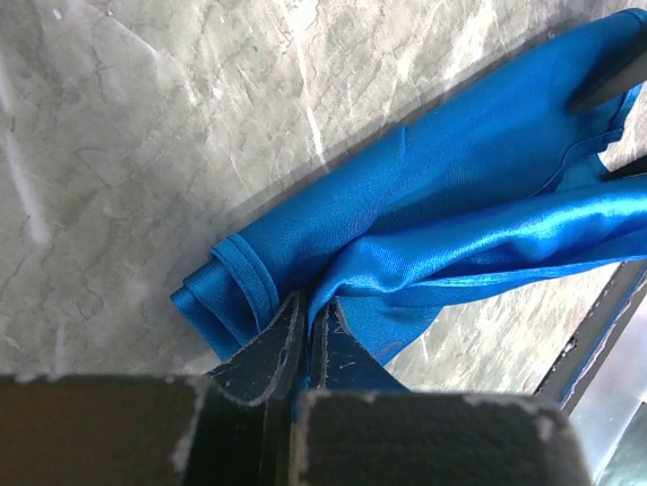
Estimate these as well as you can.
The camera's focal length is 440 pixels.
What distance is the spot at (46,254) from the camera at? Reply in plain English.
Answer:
The spot at (46,254) is at a depth of 103 mm.
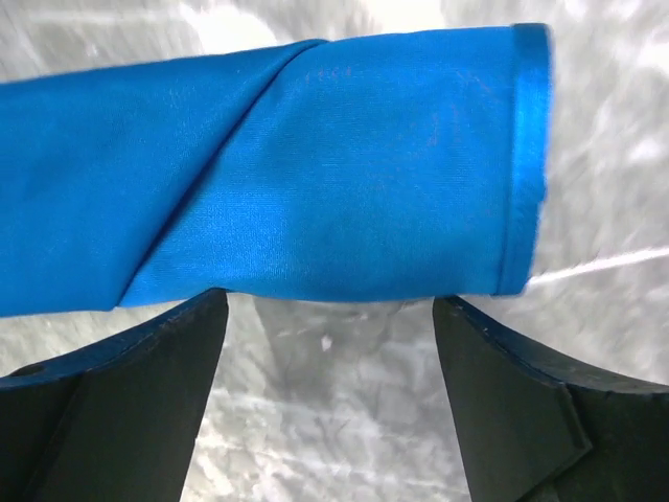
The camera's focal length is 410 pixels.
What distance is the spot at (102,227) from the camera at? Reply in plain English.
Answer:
The spot at (102,227) is at a depth of 142 mm.
